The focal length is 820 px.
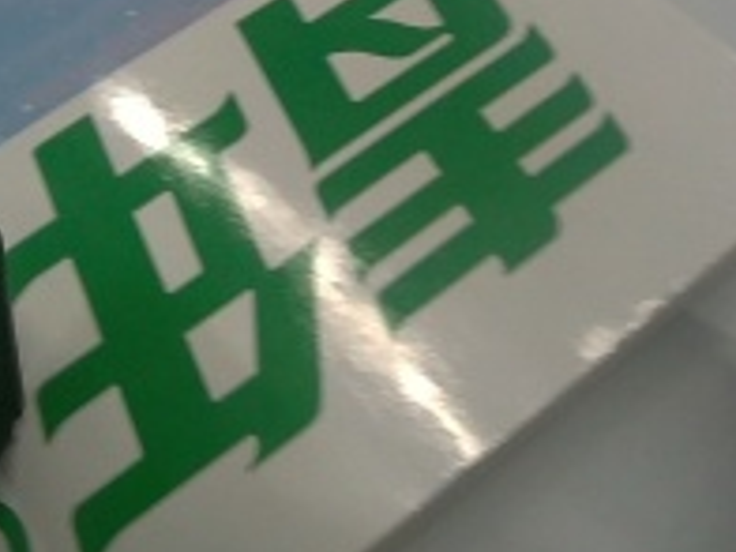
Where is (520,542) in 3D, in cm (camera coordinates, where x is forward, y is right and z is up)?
(10.3, 1.8, -3.2)

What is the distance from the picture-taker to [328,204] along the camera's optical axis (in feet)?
0.305

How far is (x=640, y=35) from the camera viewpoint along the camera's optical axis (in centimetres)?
9.9

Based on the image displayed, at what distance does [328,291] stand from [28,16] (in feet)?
0.235

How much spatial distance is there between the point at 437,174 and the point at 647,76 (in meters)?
0.029

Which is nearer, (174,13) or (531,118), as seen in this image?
(531,118)

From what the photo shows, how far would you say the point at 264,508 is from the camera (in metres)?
0.083

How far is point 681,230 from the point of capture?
91 millimetres

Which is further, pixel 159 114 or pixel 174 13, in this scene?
pixel 174 13

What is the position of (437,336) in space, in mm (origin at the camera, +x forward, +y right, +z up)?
(88, 7, -6)

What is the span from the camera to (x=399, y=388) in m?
0.086

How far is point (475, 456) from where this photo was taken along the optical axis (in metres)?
0.084

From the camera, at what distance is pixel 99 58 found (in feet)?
0.383

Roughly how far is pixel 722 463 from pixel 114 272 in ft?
0.255

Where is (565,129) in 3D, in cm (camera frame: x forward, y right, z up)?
(9.5, 2.3, 1.7)

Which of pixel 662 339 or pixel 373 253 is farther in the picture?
pixel 662 339

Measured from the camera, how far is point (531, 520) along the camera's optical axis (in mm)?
104

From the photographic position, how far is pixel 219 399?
8.6 cm

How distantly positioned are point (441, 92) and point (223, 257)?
33mm

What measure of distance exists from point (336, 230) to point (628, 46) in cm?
4.3

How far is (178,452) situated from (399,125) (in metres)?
0.044
